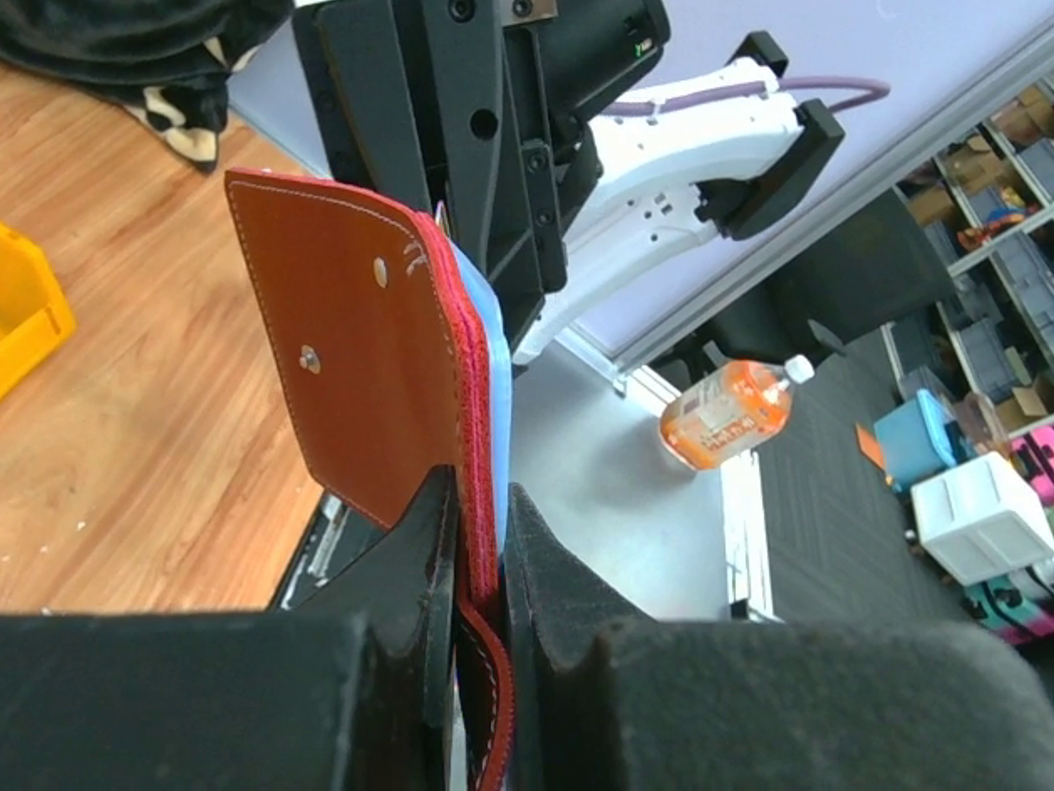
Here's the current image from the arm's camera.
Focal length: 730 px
[request] How wide must the gripper open to fit around the orange bottle?
[reply] about 105 mm
[request] I need the length of the orange bottle.
[reply] about 204 mm
